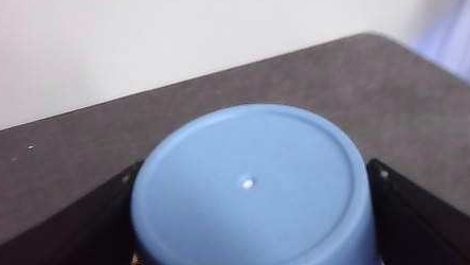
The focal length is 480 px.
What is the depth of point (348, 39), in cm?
108.7
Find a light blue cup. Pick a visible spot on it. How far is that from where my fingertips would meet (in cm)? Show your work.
Where the fingertips would meet: at (255, 177), depth ≈ 13.3 cm
Light blue cup: at (253, 223), depth ≈ 9.9 cm
Ahead = object depth - fingertip depth = 9.9 - 13.3 = -3.4 cm
Right of the fingertips ≈ 0.0 cm
Down from the fingertips ≈ 0.2 cm
Total distance = √(ahead² + right² + down²) = √((-3.4)² + 0.0² + 0.2²) = 3.4 cm
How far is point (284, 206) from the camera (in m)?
0.101
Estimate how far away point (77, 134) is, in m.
0.719
